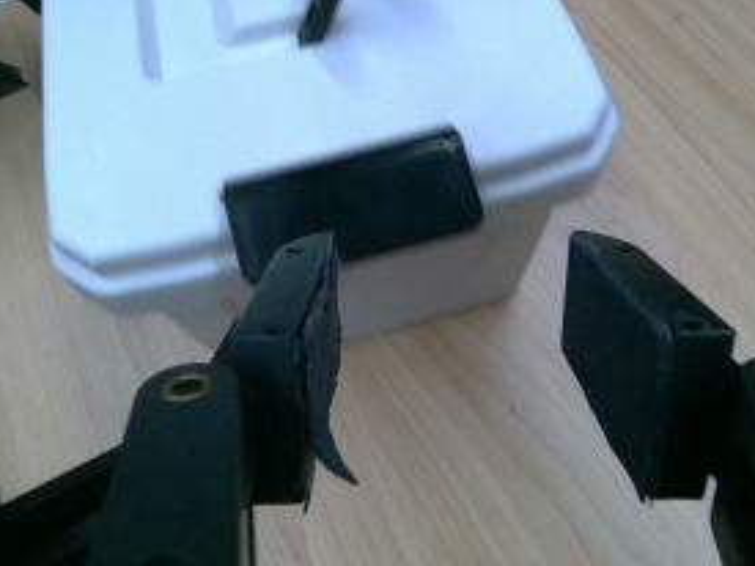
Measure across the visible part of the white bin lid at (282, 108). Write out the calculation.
Actual size ≈ 17.9 cm
Edges: (45, 108), (610, 108)
Apparent size = 610 − 45 = 565 px
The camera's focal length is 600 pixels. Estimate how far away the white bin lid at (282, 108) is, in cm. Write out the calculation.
Distance from the camera = focal length × actual size ÷ apparent size = 600 × 17.9 ÷ 565 = 19.0 cm
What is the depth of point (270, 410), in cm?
7.3
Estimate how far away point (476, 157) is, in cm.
17.5
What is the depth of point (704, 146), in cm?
34.4
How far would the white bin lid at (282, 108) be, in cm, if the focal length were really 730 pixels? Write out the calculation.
Distance from the camera = focal length × actual size ÷ apparent size = 730 × 17.9 ÷ 565 = 23.1 cm
